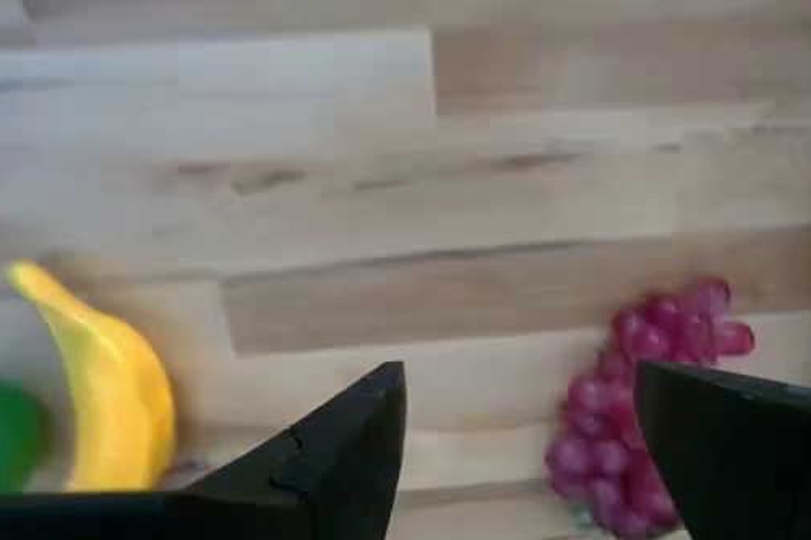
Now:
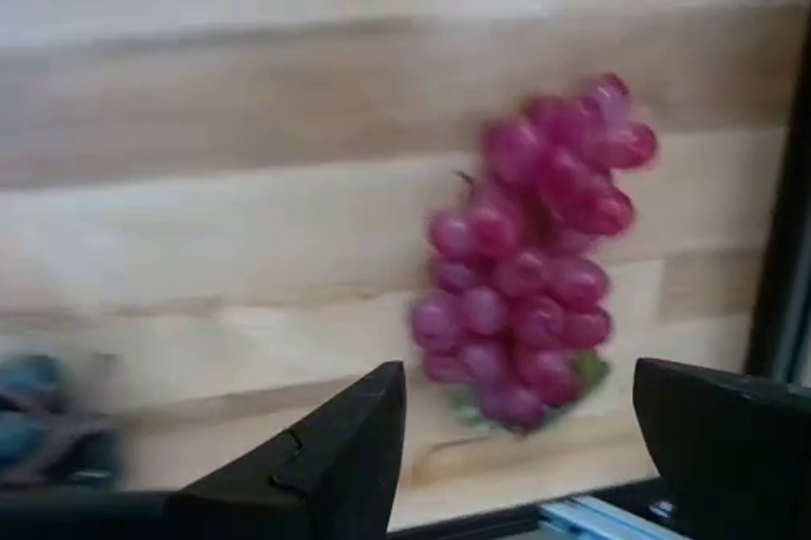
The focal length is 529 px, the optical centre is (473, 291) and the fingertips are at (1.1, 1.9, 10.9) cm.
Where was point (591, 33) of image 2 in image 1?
[702, 246]
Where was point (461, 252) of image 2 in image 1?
[594, 411]
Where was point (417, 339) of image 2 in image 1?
[548, 462]
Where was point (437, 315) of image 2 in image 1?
[570, 450]
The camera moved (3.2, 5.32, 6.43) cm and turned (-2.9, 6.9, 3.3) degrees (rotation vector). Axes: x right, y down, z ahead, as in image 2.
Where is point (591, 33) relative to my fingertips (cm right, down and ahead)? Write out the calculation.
Match in image 1: (702, 246)
Lens distortion: small
Without the rotation = (702, 246) rotated by (2.9, -6.9, -3.3) degrees = (627, 211)
Parallax in y = 211 - 33 = 178 px
Pixels from centre = 211 - 291 = -80 px
Depth = (focal length · move down - pixels from centre · move ahead) / parallax = (529 · 5.32 - (-80) · 6.43) / 178 = (2814.28 - (-514.4)) / 178 = 3328.68 / 178 = 18.7 cm
Right of the camera = (x - centre x) · depth / focal length = (591 - 473) · 18.7 / 529 = 4.2 cm
Down from the camera = (y - centre y) · depth / focal length = (33 - 291) · 18.7 / 529 = -9.1 cm
Offset = (right, down, depth) - fingertips = (4.2, -9.1, 18.7) - (1.1, 1.9, 10.9) = (3.1, -11.0, 7.8) cm
Would closing now pinch that exact spot? no
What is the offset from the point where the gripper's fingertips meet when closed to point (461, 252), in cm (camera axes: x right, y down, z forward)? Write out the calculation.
Match in image 1: (594, 411)
Lens distortion: small
Without the rotation = (594, 411) rotated by (2.9, -6.9, -3.3) degrees = (533, 376)
Parallax in y = 376 - 252 = 124 px
Pixels from centre = 376 - 291 = 85 px
Depth = (focal length · move down - pixels from centre · move ahead) / parallax = (529 · 5.32 - 85 · 6.43) / 124 = (2814.28 - 546.55) / 124 = 2267.73 / 124 = 18.3 cm
Right of the camera = (x - centre x) · depth / focal length = (461 - 473) · 18.3 / 529 = -0.4 cm
Down from the camera = (y - centre y) · depth / focal length = (252 - 291) · 18.3 / 529 = -1.3 cm
Offset = (right, down, depth) - fingertips = (-0.4, -1.3, 18.3) - (1.1, 1.9, 10.9) = (-1.5, -3.2, 7.4) cm
Would closing now pinch that exact spot? no
